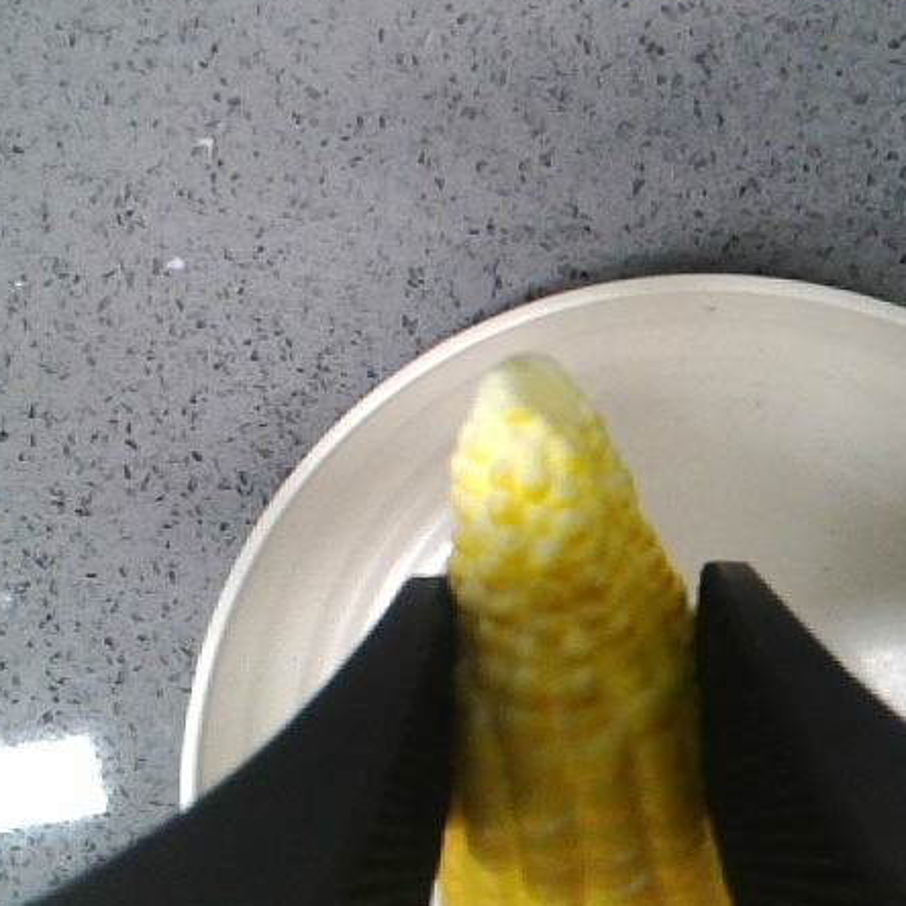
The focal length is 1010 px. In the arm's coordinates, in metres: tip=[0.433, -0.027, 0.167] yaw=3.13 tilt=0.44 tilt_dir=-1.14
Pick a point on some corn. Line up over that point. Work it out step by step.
Corn: at (580, 819)
Where the gripper would land: (572, 635)
Gap right in the image ≈ 0.004 m
Gap up in the image ≈ -0.013 m
Image right, in the arm's axes = (cos(yaw), sin(yaw)) = (cos(3.13), sin(3.13)) = (-1.000, 0.012)
Image up, in the arm's axes = (-sin(yaw), cos(yaw)) = (-0.012, -1.000)
Move = gap right × image right + gap up × image up = 0.004 × (-1.000, 0.012) + (-0.013) × (-0.012, -1.000) = (-0.004, 0.013) m
Goal = tip + move = (0.433, -0.027) + (-0.004, 0.013) = (0.429, -0.014) m
Length of the move = √((-0.004)² + 0.013²) = 0.014 m
Already lined up (within 0.02 m)? 0.014 < 0.02, so yes
